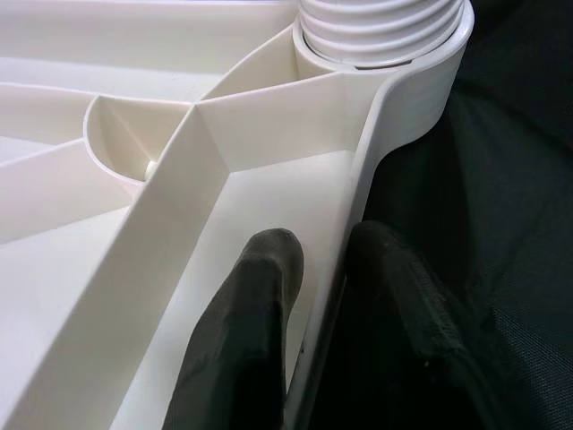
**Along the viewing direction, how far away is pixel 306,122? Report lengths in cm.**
13.4

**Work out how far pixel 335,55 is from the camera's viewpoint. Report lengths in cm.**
11.4

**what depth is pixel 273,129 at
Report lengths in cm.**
13.9

